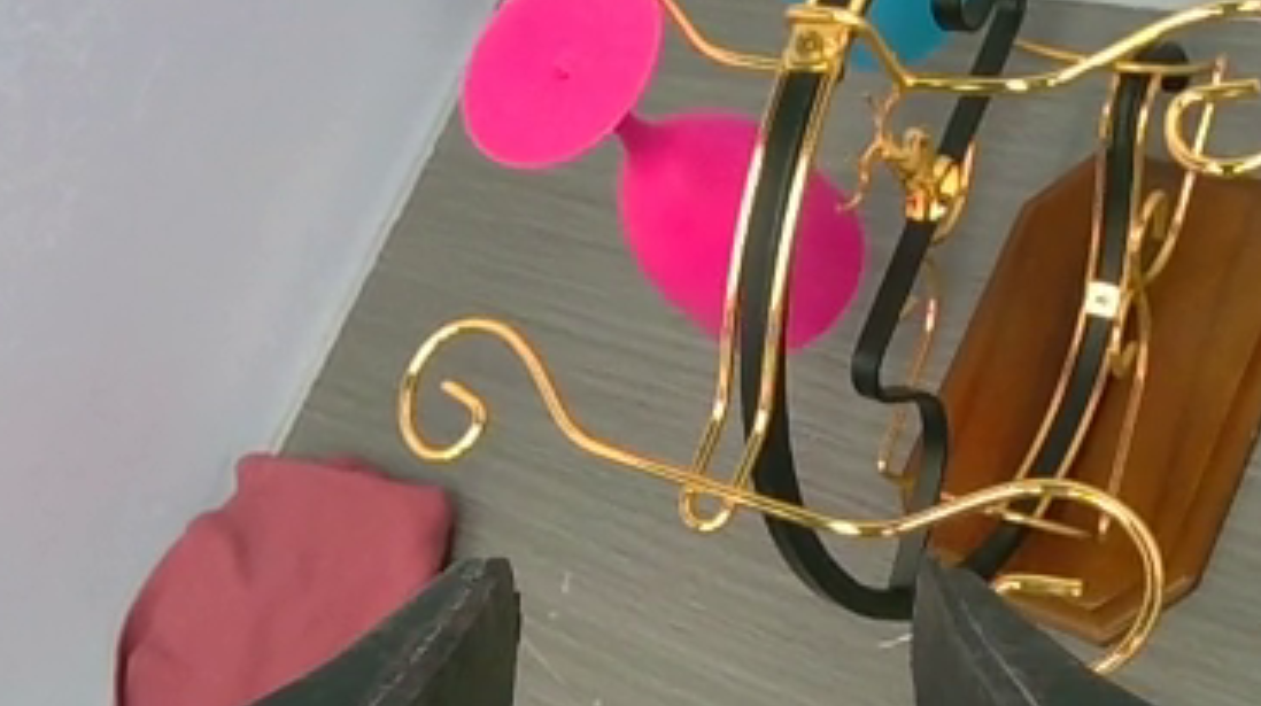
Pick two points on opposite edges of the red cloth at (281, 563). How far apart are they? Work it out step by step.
True span ≈ 19.7 cm
Edge pixels: (117, 686), (393, 480)
Span in pixels = √((393 - 117)² + (686 - 480)²) = 344 px
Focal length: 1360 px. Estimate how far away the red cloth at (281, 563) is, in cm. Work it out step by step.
Distance = focal length × true span / span in pixels = 1360 × 19.7 / 344 = 77.9 cm
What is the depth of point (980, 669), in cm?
10.9
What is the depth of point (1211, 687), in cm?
53.5
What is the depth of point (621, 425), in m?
0.71
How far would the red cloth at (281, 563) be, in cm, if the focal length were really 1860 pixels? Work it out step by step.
Distance = focal length × true span / span in pixels = 1860 × 19.7 / 344 = 106.5 cm
